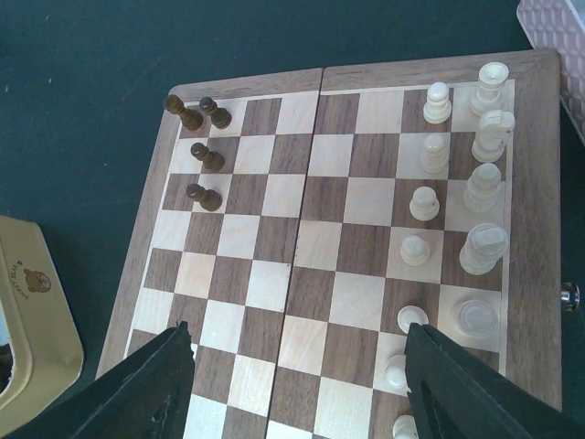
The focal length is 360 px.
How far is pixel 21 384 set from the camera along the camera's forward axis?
0.26m

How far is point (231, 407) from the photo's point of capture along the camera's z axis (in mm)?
220

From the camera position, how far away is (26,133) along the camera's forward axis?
42.4 cm

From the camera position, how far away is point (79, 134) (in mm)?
387

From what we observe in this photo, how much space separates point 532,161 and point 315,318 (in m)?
0.15

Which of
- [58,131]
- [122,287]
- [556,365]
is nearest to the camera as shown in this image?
[556,365]

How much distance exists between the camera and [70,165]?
0.38m

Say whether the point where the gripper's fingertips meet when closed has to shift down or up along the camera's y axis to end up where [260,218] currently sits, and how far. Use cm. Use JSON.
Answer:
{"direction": "up", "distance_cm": 3.5}

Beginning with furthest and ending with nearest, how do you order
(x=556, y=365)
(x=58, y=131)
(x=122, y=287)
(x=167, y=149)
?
(x=58, y=131) > (x=167, y=149) > (x=122, y=287) > (x=556, y=365)

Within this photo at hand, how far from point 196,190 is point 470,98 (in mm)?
183

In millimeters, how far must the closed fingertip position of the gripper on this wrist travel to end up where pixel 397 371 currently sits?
105

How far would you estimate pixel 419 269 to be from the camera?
0.20 metres

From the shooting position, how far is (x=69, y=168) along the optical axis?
378mm

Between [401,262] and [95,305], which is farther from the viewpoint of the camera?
[95,305]

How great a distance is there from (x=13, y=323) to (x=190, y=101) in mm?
223

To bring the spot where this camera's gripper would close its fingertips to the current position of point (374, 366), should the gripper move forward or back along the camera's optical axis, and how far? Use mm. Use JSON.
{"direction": "forward", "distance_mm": 101}

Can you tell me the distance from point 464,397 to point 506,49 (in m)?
0.26

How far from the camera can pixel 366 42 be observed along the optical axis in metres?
0.28

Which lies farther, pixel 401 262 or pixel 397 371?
pixel 401 262

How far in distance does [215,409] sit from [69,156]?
0.31 metres

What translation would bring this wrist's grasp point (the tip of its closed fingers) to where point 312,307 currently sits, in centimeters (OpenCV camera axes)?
(1.1, 2.0, 12.2)

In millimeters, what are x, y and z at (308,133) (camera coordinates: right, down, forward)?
(14, -60, 250)

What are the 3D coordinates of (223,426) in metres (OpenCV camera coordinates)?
(-0.040, 0.127, 0.219)

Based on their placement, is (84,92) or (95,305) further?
(84,92)

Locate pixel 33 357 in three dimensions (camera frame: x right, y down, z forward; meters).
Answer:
(-0.192, 0.103, 0.266)

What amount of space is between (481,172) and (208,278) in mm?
180

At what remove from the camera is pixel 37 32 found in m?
0.48
